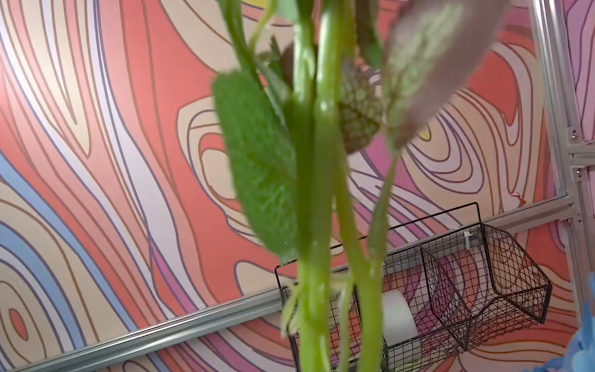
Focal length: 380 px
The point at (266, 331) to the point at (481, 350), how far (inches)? I'd say 15.6 in.
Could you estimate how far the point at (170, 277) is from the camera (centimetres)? About 60.7 cm from the camera.
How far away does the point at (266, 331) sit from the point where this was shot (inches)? Estimated at 24.6 in.
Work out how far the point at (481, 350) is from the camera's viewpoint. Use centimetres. Estimated at 66.5 cm.
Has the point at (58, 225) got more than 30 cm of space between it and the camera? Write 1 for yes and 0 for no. 1
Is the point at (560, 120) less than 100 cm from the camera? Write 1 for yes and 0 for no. 1
